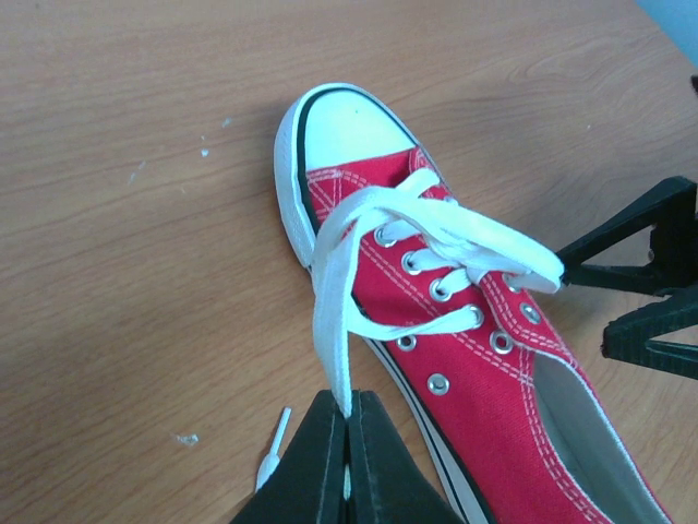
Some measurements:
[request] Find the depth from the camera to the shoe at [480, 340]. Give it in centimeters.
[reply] 16.4 centimeters from the camera.
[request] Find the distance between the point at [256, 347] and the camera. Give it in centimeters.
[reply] 18.8 centimeters.
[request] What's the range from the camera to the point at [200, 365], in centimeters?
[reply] It's 17.7 centimeters away.
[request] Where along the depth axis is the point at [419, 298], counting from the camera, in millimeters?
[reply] Close to 171 millimeters.
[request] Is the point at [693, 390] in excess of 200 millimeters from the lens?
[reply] Yes
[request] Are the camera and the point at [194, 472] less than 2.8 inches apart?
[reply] No
